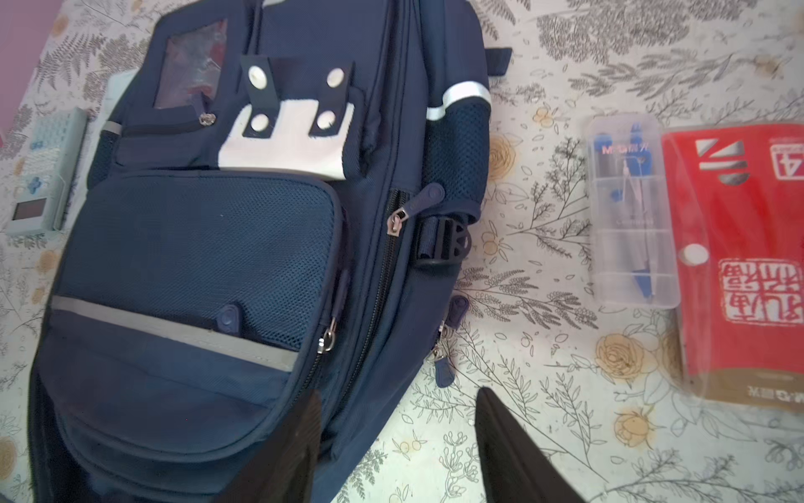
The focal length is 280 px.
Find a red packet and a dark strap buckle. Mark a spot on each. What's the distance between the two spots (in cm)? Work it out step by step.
Red packet: pixel (730, 320), depth ~ 16.9 cm
Dark strap buckle: pixel (450, 247), depth ~ 17.5 cm
Gap across the image ~ 17.2 cm
Depth gap = 17.5 - 16.9 = 0.6 cm
Total distance = sqrt(gap across the image**2 + depth gap**2) = sqrt(17.2**2 + 0.6**2) = 17.2 cm
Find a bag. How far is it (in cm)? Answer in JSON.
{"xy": [249, 283], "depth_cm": 16.9}
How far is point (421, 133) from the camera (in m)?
0.197
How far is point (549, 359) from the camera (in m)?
0.194
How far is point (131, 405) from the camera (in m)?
0.161
